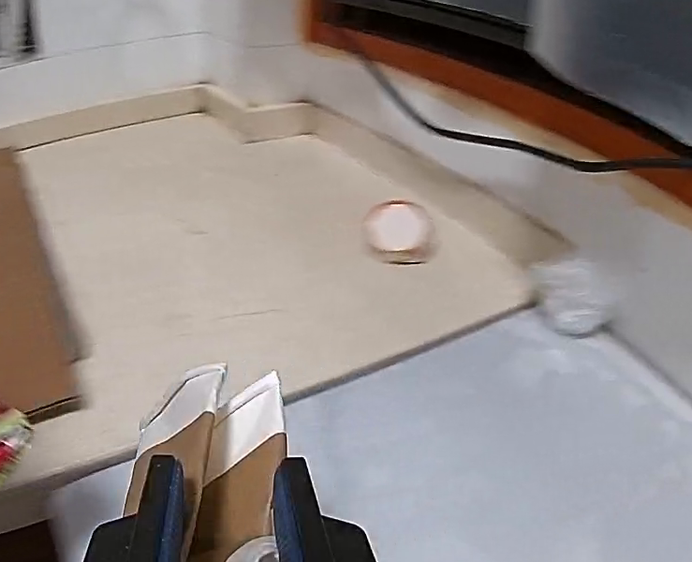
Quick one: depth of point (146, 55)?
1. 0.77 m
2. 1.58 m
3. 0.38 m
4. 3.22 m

1.

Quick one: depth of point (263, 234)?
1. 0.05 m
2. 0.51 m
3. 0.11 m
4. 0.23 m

2.

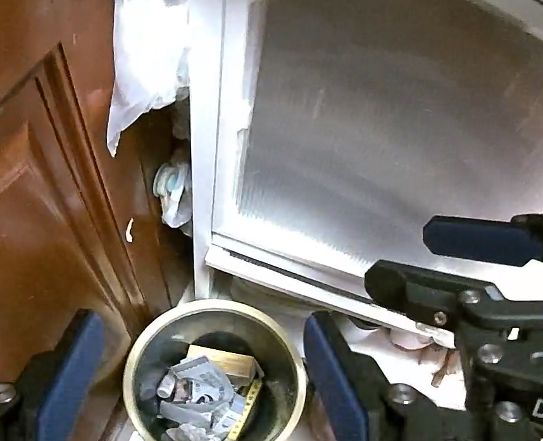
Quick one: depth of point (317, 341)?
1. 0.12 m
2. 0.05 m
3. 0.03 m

1.

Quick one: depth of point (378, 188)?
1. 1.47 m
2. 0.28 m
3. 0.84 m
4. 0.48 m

2.

